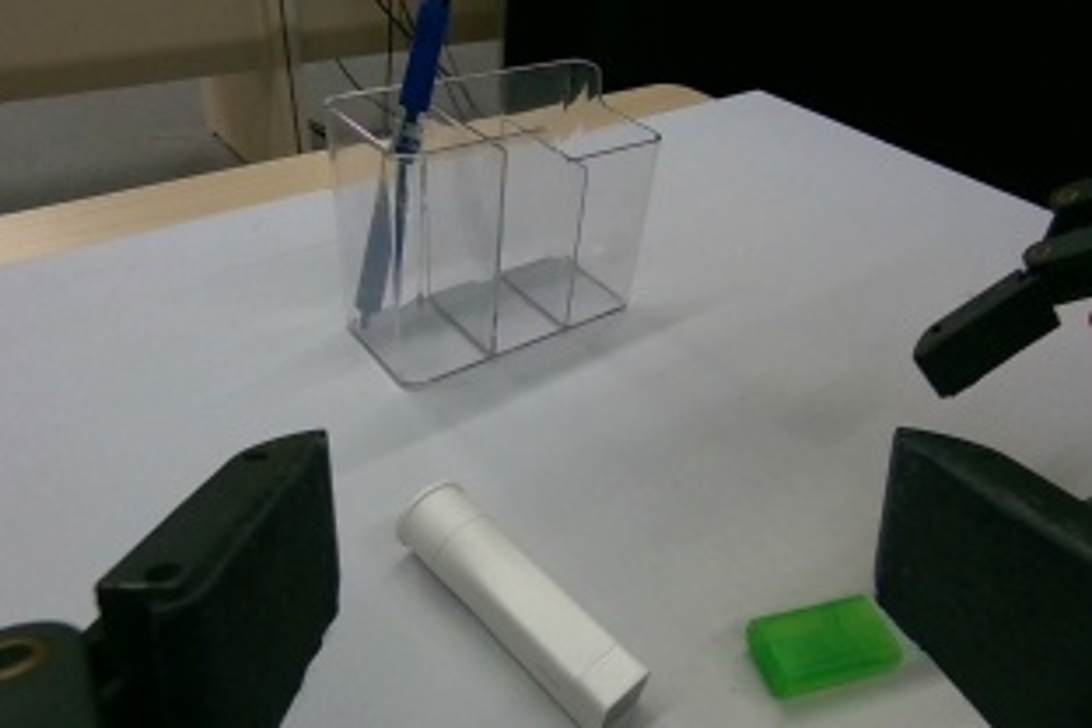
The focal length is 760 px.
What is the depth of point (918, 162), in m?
0.556
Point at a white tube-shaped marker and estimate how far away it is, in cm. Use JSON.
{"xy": [561, 645], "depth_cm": 21.0}
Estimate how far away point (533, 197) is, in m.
0.294
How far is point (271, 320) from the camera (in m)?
0.345
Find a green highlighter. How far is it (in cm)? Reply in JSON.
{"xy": [824, 645], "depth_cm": 22.4}
